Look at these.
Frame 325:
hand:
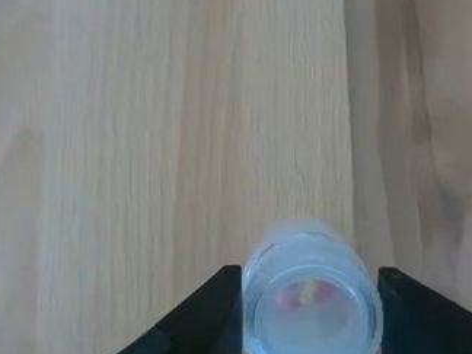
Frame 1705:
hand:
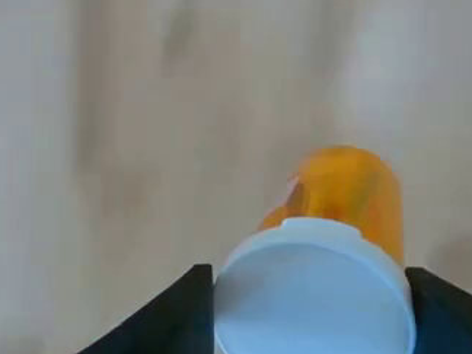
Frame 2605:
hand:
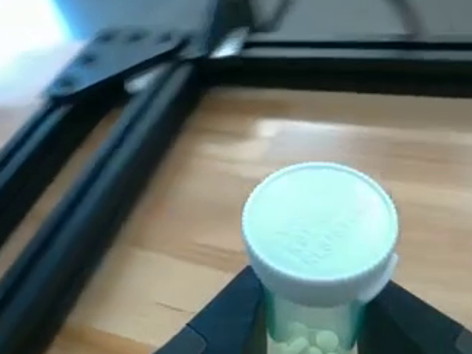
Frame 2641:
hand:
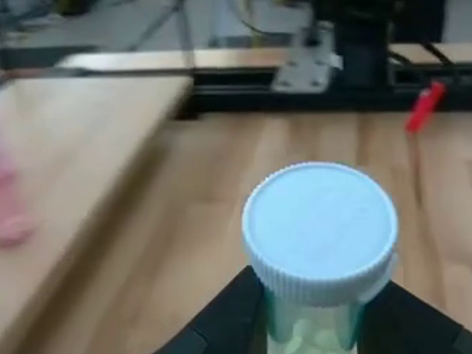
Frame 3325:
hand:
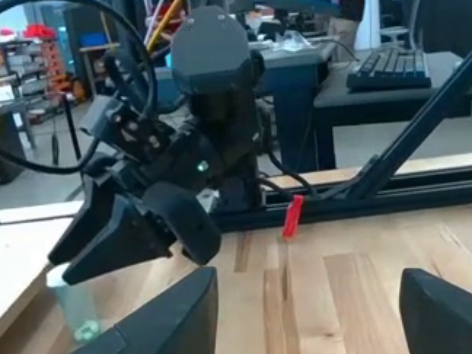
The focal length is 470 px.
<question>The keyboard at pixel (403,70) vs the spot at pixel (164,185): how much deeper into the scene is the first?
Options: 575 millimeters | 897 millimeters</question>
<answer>575 millimeters</answer>
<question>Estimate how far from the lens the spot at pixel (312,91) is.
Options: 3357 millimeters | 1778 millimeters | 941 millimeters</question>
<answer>941 millimeters</answer>
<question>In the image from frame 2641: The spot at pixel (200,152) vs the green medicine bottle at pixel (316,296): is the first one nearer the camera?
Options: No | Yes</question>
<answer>No</answer>
